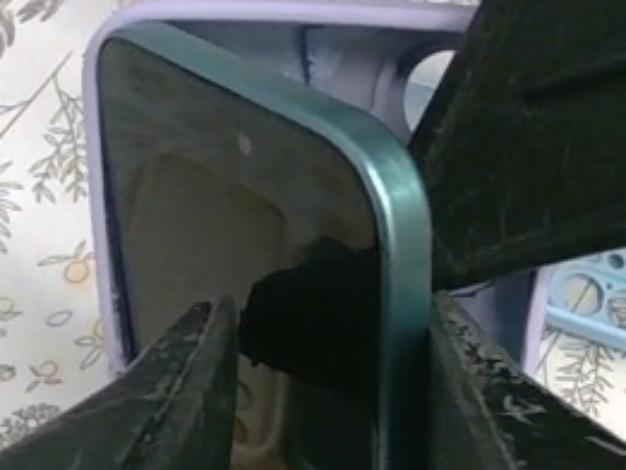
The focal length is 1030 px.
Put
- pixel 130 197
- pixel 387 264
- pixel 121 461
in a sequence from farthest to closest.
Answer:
pixel 130 197, pixel 387 264, pixel 121 461

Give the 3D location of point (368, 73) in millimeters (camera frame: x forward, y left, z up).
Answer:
(154, -8, 24)

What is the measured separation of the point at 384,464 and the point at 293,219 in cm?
3.4

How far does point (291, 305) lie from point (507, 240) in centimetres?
3.1

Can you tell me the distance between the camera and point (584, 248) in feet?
0.460

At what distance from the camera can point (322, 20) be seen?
0.150 meters

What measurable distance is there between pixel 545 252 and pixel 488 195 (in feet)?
0.037

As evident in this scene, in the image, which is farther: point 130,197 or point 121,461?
point 130,197

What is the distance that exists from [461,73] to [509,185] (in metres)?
0.017

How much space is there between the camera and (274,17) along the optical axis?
0.151 m

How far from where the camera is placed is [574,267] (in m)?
0.367

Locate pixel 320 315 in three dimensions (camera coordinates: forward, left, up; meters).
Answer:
(0.137, -0.001, -0.010)

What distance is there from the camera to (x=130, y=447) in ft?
0.296

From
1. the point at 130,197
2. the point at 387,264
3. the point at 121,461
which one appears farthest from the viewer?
the point at 130,197

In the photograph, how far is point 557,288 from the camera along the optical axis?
365 mm

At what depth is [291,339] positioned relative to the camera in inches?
5.63

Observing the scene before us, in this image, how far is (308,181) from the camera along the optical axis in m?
0.131

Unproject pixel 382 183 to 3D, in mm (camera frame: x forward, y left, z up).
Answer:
(124, -8, 6)

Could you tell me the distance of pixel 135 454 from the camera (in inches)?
3.49

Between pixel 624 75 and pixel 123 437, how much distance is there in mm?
80

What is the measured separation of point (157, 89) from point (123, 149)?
14 millimetres
